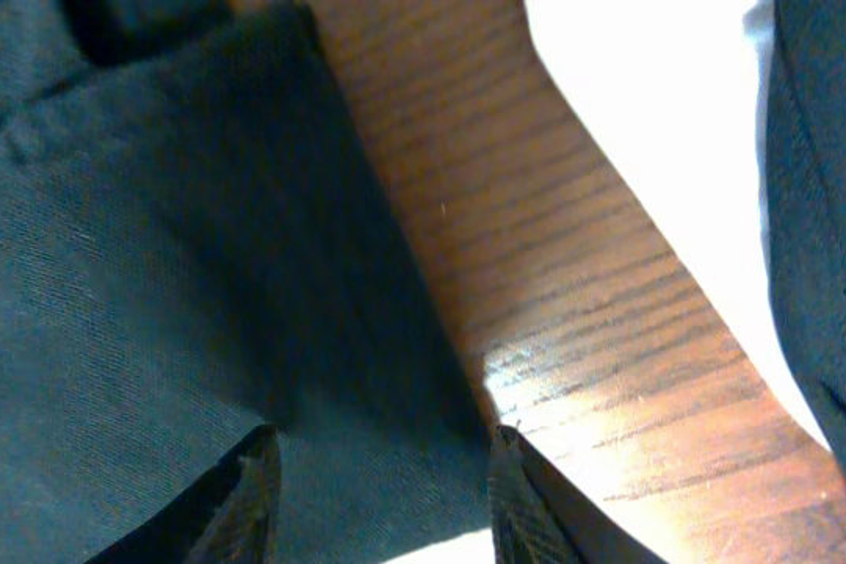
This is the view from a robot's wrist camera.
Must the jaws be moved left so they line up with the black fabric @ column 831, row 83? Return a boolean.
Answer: false
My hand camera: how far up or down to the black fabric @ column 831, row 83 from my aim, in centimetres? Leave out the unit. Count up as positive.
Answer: 6.6
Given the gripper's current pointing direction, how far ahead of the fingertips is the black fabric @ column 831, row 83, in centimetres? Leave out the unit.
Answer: 1.4
